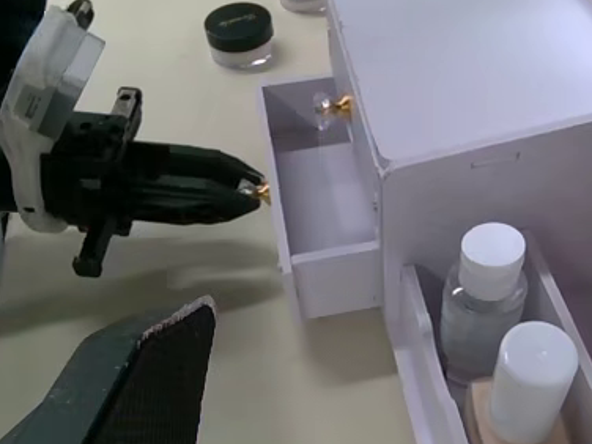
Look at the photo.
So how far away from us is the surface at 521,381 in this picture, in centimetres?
Its depth is about 20.0 centimetres.
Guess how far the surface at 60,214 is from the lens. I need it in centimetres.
Approximately 35.2 centimetres.
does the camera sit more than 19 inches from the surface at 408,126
No.
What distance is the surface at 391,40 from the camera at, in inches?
About 12.1 inches.
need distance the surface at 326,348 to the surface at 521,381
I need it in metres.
Estimated: 0.148 metres.
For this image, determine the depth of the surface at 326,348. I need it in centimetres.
Roughly 33.5 centimetres.
